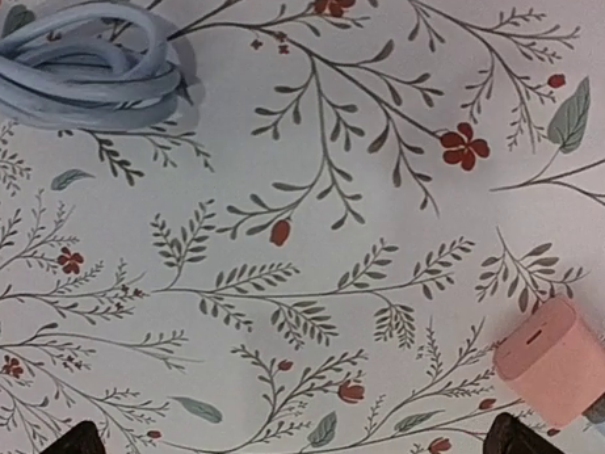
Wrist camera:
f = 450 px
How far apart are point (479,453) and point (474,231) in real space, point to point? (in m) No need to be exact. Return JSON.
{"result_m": 0.12}
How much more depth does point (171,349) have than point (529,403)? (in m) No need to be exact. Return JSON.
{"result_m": 0.04}
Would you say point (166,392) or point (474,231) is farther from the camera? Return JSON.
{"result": "point (166,392)"}
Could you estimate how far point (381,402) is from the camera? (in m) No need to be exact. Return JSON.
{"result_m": 0.19}
